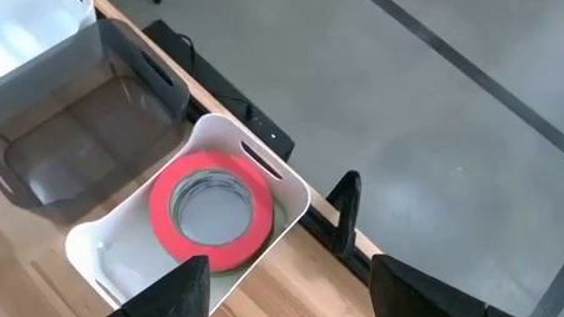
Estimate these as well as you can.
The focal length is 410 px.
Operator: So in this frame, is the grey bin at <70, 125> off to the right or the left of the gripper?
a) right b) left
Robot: b) left
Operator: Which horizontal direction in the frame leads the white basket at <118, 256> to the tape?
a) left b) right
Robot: b) right
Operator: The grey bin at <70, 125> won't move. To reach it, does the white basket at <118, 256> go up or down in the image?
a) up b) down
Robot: a) up
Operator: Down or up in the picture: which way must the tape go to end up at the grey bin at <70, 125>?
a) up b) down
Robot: a) up
